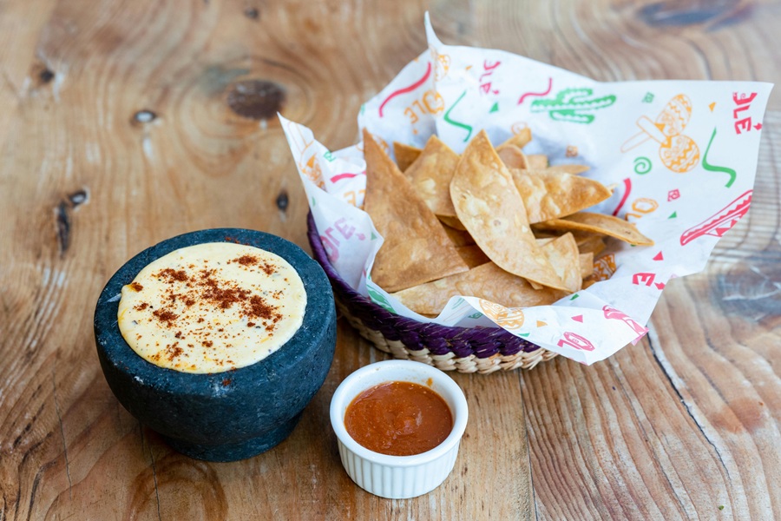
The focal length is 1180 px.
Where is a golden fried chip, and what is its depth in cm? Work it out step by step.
Location: (480, 288)
Endpoints: (393, 293), (563, 292)
Apparent size = sqrt((563 - 393)^2 + (293 - 292)^2) = 170 px
Real size ≈ 9.9 cm
Distance from the camera = focal length * real size / apparent size = 1180 * 9.9 / 170 = 68.7 cm
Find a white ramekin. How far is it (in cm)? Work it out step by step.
Location: (398, 466)
Endpoints: (398, 360), (398, 497)
Apparent size = 497 - 360 = 137 px
Real size ≈ 7.2 cm
Distance from the camera = focal length * real size / apparent size = 1180 * 7.2 / 137 = 62.0 cm
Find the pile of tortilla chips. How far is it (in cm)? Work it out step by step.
Location: (483, 222)
Endpoints: (364, 207), (653, 243)
Apparent size = sqrt((653 - 364)^2 + (243 - 207)^2) = 291 px
Real size ≈ 17.5 cm
Distance from the camera = focal length * real size / apparent size = 1180 * 17.5 / 291 = 71.0 cm
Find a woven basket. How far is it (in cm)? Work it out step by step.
Location: (428, 335)
Endpoints: (315, 259), (530, 368)
Apparent size = sqrt((530 - 315)^2 + (368 - 259)^2) = 241 px
Real size ≈ 13.7 cm
Distance from the camera = focal length * real size / apparent size = 1180 * 13.7 / 241 = 67.1 cm
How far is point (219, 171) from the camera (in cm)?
84.2
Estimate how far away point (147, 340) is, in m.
0.593
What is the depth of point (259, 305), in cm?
61.4
